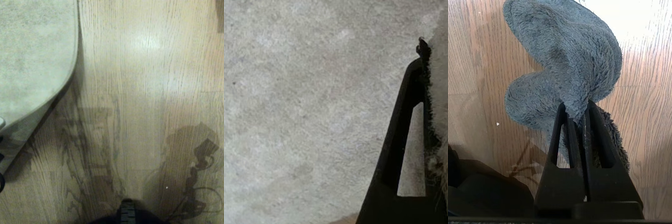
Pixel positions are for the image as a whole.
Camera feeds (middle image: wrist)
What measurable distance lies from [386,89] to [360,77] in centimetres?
2.6

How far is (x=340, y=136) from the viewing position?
0.443 metres

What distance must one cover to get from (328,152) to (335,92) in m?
0.097

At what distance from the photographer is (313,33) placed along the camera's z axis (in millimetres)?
342

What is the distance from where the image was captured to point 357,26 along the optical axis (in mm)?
328

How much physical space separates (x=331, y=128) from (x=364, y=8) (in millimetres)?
153

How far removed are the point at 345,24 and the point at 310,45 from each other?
3.8 cm

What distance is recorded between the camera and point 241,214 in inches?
24.54

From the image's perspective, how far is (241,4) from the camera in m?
0.334

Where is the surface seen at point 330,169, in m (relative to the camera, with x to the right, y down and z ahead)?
(-0.004, 0.065, 0.496)

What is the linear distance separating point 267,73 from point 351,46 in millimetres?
86

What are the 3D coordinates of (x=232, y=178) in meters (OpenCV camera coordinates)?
(-0.122, 0.080, 0.547)

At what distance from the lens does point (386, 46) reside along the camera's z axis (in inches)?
13.32

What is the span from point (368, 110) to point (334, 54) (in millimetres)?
74

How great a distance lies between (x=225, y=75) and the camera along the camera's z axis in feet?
1.313

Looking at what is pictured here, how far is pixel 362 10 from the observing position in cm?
31.6

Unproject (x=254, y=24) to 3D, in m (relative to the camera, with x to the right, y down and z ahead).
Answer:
(-0.062, -0.069, 0.347)

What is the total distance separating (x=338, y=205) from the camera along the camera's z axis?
561 millimetres
